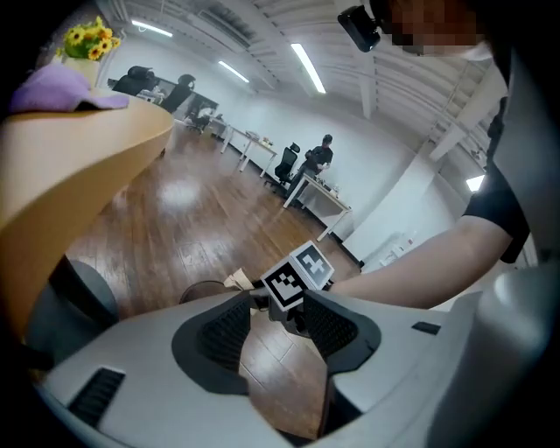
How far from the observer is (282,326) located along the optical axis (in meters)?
0.690

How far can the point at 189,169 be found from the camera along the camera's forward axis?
1.508 m

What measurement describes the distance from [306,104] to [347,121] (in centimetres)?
124.6

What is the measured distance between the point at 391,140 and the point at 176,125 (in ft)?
19.401

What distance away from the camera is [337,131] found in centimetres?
252.5

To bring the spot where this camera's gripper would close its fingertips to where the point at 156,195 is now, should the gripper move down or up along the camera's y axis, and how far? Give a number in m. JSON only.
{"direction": "up", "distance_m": 0.282}

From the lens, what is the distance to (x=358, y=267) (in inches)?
90.39

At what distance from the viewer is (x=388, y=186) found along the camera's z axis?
7.014 ft

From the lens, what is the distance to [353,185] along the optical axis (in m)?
2.523

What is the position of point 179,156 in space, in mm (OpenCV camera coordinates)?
(-1534, -1035, 1642)

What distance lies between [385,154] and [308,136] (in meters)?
1.817

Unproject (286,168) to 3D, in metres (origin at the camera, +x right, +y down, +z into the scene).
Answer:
(0.174, -1.233, 2.863)

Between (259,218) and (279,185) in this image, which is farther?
(279,185)

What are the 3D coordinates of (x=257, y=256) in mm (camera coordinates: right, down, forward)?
(-174, 280, 1061)

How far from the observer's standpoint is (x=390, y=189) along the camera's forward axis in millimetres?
2129

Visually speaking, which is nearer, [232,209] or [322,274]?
[322,274]

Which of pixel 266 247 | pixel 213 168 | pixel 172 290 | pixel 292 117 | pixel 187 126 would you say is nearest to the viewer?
pixel 172 290

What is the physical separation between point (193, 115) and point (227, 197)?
4.789m

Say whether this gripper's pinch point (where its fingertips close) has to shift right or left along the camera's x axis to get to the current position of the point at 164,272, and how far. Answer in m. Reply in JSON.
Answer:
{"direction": "left", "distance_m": 0.609}

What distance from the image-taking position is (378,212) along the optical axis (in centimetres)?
216.7

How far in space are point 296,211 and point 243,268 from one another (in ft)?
6.511

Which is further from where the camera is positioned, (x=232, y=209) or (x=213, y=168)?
(x=213, y=168)

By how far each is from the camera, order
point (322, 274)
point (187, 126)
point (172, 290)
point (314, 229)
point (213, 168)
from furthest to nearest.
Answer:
point (187, 126) → point (314, 229) → point (213, 168) → point (172, 290) → point (322, 274)

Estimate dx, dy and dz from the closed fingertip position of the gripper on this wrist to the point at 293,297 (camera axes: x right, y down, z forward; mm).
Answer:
(11, 43, 48)

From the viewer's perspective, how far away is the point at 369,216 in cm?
228.3

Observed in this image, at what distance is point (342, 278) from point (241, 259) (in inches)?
54.36

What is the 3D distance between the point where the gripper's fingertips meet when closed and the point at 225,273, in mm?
796
